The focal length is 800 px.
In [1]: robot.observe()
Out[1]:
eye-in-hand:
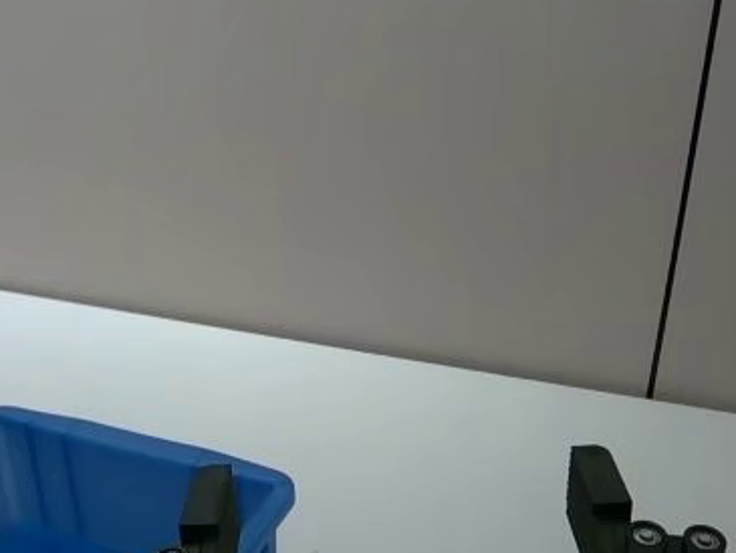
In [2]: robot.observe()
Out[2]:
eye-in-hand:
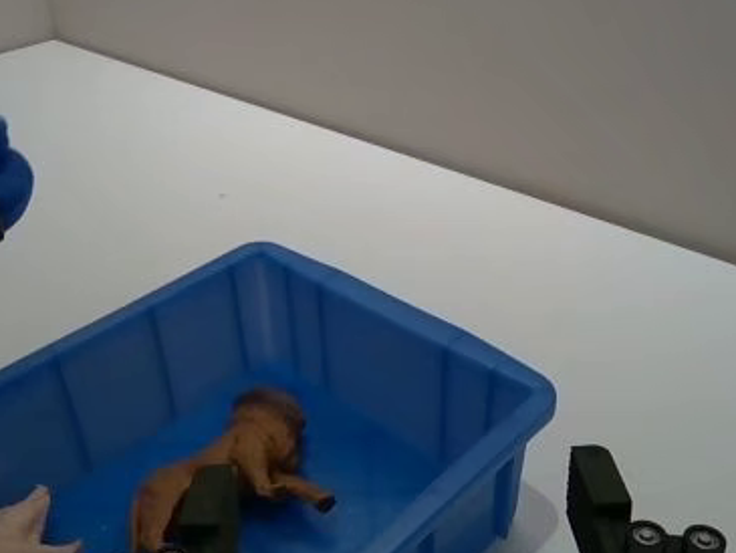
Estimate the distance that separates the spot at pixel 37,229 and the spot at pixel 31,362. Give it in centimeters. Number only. 27.2
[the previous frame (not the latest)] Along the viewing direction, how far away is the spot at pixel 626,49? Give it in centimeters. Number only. 50.0
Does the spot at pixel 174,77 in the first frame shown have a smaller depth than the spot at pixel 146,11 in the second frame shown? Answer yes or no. Yes.
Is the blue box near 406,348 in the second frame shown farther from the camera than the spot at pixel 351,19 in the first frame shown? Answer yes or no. No.
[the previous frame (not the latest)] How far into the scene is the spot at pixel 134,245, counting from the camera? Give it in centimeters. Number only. 67.6
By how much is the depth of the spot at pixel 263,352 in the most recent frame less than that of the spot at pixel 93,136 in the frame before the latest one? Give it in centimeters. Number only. 22.5
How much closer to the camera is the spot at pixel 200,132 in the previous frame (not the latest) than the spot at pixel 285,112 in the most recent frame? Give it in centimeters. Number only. 12.4
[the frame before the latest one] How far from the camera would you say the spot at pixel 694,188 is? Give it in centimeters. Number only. 51.8
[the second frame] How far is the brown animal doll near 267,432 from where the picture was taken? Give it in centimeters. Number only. 33.9
